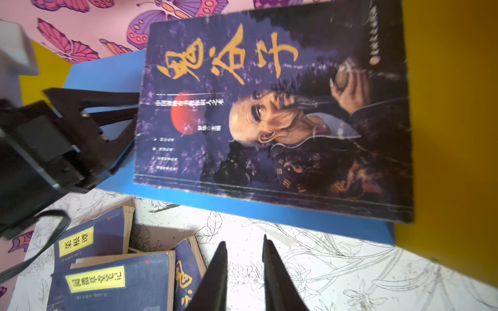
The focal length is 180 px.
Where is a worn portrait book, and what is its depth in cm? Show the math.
Pixel: (274, 107)
Edges: (138, 111), (409, 111)
Apparent span = 409 − 138 = 271 px
True span ≈ 21.1 cm
Depth = focal length × true span ÷ apparent span = 180 × 21.1 ÷ 271 = 14.0 cm
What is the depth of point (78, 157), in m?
0.14
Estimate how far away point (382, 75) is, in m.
0.11
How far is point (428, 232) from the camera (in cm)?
8.5
